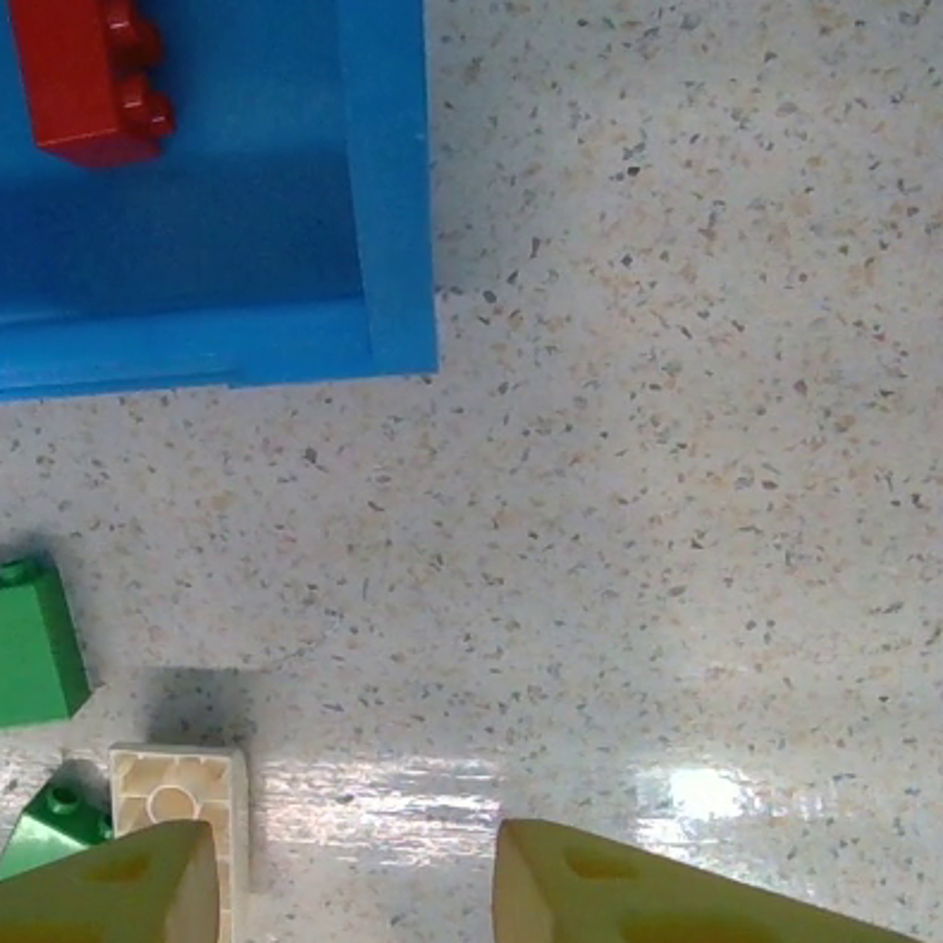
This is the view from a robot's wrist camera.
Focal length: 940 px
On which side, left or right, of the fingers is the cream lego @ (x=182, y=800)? Left for the cream lego @ (x=182, y=800).
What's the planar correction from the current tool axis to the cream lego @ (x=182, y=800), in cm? Move 4.2 centimeters left and 9.7 centimeters down.
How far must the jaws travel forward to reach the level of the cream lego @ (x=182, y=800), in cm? About 11.3 centimeters.
